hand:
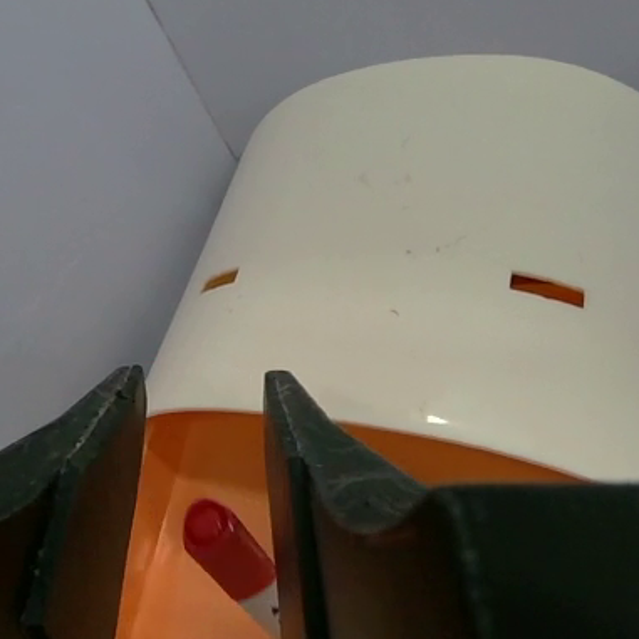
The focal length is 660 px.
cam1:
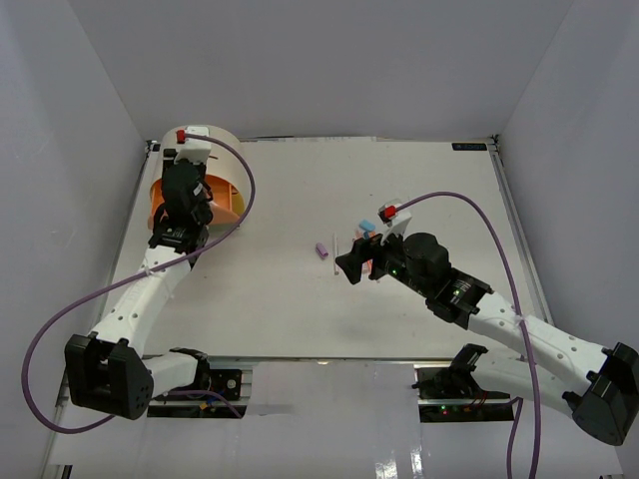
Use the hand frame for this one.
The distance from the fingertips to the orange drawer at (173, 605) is 15.3 cm.
